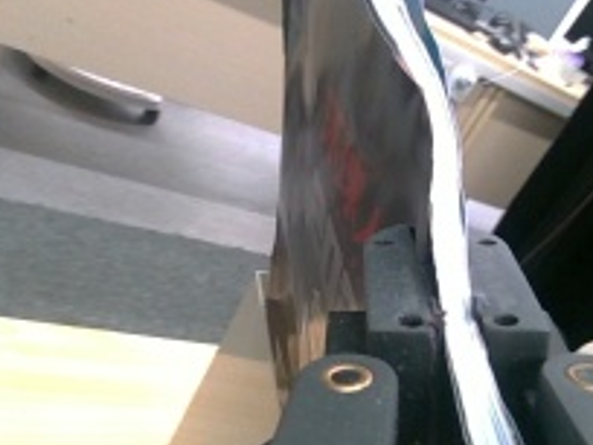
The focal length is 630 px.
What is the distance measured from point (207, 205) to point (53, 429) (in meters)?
1.475

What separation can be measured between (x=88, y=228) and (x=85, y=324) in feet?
1.046

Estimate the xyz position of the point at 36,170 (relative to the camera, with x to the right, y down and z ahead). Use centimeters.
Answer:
(-64.7, -13.1, 165.8)

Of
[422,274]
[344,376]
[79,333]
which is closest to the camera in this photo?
[344,376]

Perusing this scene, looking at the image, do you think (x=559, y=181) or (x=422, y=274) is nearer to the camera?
(x=422, y=274)

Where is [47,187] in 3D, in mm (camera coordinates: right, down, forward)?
(-606, -85, 1622)

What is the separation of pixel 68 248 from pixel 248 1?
69.0 cm

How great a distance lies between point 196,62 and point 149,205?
1.471 ft

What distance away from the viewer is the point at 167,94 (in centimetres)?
152.2

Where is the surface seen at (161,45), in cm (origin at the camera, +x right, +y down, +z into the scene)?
(-29.4, -39.3, 144.2)

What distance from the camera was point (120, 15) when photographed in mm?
1388

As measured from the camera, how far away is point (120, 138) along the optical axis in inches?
76.91

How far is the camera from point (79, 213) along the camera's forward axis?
1600 millimetres

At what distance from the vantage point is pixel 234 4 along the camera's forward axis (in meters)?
1.408

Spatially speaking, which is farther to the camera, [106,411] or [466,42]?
[466,42]

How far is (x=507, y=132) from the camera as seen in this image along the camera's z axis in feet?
5.809

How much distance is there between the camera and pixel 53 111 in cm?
190.6

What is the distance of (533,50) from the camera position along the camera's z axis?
6.390 ft

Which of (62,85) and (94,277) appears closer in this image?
(94,277)

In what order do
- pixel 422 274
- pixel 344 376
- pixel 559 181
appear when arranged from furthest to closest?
pixel 559 181
pixel 422 274
pixel 344 376

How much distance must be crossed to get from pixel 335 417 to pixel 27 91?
2.052 metres

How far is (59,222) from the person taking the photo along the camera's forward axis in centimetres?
154.6

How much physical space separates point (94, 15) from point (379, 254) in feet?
4.665
